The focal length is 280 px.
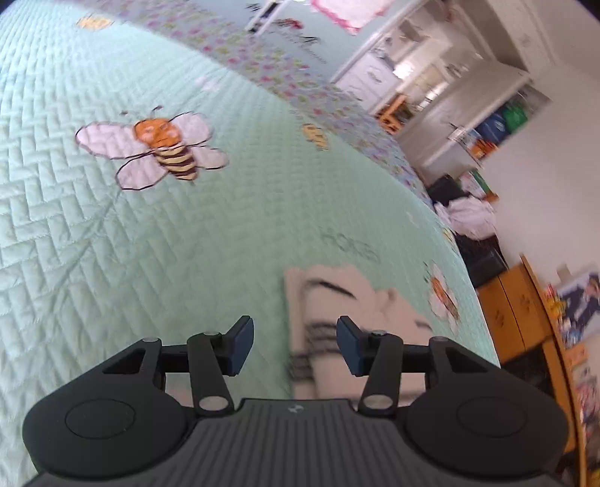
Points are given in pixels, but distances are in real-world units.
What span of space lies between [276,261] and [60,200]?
0.209 metres

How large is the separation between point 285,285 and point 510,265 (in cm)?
189.6

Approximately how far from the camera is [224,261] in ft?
0.774

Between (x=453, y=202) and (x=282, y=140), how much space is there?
1564mm

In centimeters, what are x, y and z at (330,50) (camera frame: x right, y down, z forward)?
(26.9, -151.1, 165.2)

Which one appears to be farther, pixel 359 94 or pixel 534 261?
pixel 359 94

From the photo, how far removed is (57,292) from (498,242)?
6.978ft

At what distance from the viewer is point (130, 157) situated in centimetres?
22.5

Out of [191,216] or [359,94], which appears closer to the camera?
[191,216]

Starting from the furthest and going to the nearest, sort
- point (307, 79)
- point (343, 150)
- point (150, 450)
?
point (307, 79)
point (343, 150)
point (150, 450)

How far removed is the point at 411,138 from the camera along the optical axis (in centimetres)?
257.2

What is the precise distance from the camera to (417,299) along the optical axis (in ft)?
1.435

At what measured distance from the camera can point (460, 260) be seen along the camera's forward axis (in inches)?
30.17

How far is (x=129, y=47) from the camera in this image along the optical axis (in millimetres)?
321

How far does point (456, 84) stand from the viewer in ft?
7.200

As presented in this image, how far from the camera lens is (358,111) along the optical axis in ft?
3.527

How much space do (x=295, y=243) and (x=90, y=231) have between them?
21.0cm

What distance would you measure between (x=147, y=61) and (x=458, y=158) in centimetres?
259.0

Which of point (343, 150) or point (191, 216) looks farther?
point (343, 150)

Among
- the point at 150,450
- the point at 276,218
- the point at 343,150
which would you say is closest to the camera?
the point at 150,450

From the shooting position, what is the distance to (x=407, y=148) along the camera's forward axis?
258.6cm

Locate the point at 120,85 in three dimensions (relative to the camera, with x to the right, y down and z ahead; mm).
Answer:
(-228, -222, 264)

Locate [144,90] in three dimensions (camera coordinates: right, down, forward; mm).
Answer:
(-203, -223, 291)
